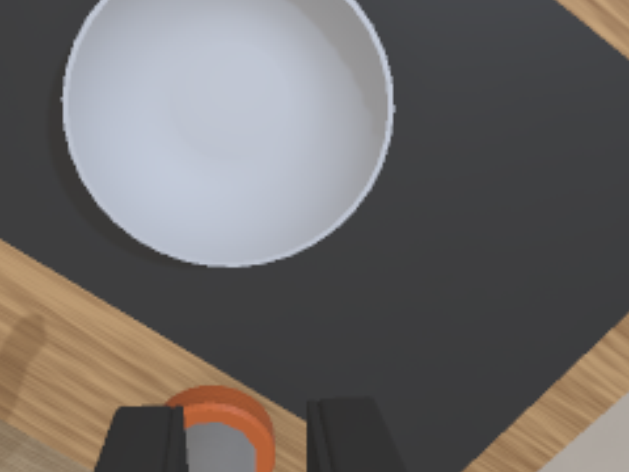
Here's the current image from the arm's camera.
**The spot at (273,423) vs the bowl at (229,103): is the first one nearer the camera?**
nope

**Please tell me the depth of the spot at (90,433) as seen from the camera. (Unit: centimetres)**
43.7 centimetres

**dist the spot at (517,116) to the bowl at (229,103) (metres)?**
0.173 metres

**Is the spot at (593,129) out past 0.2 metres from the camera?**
yep

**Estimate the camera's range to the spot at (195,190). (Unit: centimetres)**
35.5 centimetres

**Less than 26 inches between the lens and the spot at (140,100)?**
yep

